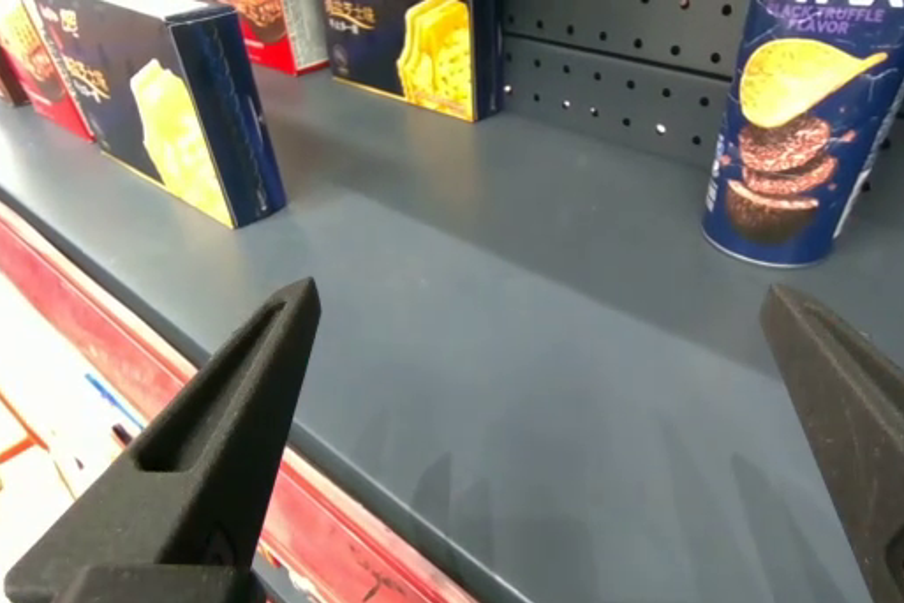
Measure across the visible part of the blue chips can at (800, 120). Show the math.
True size ≈ 7.2 cm
Edge pixels: (727, 104), (882, 139)
Size in the image = √((882 - 727)² + (139 - 104)²) = 159 px
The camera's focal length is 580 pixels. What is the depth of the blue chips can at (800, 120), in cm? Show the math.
Depth = focal length · true size / size in the image = 580 · 7.2 / 159 = 26.3 cm
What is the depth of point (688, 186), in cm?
36.8
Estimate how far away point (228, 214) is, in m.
0.319
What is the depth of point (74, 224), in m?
0.332
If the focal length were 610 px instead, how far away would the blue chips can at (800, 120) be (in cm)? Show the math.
Depth = focal length · true size / size in the image = 610 · 7.2 / 159 = 27.6 cm
